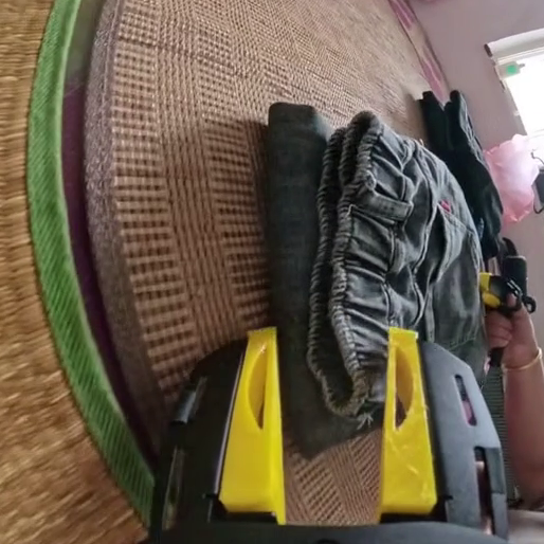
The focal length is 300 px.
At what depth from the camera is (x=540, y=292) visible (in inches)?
54.38

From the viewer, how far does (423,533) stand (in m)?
0.036

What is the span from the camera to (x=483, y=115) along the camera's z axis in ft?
4.606

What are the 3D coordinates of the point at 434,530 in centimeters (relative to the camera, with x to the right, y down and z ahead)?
(2.9, 4.8, 3.6)

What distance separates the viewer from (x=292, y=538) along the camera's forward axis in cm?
4.2

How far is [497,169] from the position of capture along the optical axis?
40.97 inches

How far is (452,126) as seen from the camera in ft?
1.982

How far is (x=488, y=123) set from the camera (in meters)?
1.394

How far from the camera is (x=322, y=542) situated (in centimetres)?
4.0

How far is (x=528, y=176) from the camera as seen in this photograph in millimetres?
998
